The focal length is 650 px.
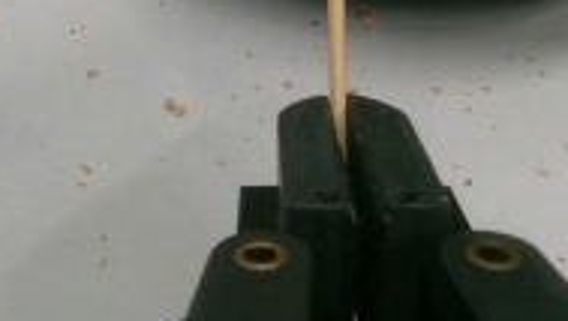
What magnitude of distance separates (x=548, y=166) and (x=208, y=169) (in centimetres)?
7.9

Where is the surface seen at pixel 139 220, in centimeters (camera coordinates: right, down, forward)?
(-3.0, 1.2, 13.6)

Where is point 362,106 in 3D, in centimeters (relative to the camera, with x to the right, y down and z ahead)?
(1.2, -0.8, 9.9)

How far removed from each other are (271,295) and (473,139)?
0.10 meters

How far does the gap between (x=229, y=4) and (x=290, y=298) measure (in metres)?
0.12

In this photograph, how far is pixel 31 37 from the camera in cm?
15.8

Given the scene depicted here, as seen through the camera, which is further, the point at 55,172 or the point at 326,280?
the point at 55,172

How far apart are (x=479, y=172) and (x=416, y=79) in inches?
1.13

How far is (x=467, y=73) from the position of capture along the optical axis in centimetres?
16.7

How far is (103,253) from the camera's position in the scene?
13.2cm

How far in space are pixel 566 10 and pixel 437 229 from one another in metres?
0.13

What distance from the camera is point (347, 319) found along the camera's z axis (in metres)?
0.08

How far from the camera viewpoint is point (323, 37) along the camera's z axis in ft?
0.55

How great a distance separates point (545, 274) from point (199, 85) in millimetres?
104

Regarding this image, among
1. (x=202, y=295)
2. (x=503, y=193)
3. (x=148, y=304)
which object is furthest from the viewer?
(x=503, y=193)

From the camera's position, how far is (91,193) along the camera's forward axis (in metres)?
0.14

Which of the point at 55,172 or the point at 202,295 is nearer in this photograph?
the point at 202,295

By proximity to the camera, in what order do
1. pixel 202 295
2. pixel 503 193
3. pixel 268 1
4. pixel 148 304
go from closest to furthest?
pixel 202 295 < pixel 148 304 < pixel 503 193 < pixel 268 1

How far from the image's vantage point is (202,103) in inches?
6.03

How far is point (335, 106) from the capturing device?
100 mm

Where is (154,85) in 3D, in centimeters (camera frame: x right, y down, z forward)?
(-3.1, -1.8, 15.4)

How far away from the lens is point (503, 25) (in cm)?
17.7

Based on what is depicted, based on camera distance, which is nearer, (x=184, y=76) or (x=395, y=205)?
(x=395, y=205)
